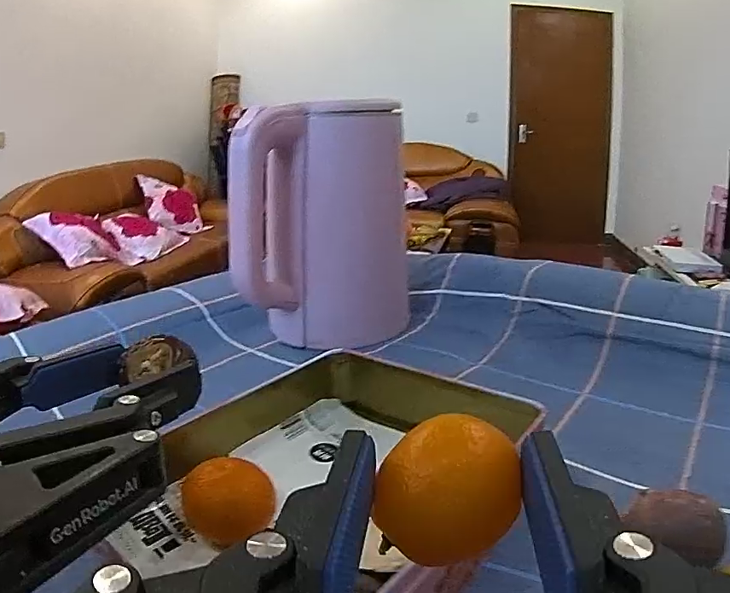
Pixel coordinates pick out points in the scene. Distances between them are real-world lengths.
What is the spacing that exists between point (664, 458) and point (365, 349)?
26.5 cm

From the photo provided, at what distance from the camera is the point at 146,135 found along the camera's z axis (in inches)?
137.90

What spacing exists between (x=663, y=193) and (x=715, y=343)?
10.226ft

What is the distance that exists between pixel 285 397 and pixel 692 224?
9.314 ft

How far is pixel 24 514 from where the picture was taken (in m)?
0.090

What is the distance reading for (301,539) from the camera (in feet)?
0.262

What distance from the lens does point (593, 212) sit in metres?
4.083

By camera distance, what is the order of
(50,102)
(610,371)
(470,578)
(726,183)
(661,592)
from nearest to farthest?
(661,592) → (470,578) → (610,371) → (726,183) → (50,102)

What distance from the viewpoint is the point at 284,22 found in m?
4.128

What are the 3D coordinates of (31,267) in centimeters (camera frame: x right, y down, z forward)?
(-153.0, -13.8, 203.7)

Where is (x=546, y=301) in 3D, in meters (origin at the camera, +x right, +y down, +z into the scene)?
(0.157, 0.004, 0.438)

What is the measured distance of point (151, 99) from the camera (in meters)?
3.510

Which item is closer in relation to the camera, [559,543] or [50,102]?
[559,543]

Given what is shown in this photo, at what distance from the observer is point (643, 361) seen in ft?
1.188

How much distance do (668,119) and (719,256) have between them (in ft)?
4.409

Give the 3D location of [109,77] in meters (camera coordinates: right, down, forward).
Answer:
(-1.773, -1.459, 3.026)

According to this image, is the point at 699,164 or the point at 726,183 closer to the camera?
the point at 726,183

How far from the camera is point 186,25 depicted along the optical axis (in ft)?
12.440

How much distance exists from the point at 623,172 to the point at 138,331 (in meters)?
4.150

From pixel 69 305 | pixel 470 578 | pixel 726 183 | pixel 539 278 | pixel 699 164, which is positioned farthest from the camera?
pixel 699 164

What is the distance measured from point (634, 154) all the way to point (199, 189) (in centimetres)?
328.4

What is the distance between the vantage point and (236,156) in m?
0.378

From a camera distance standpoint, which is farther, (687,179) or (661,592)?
(687,179)
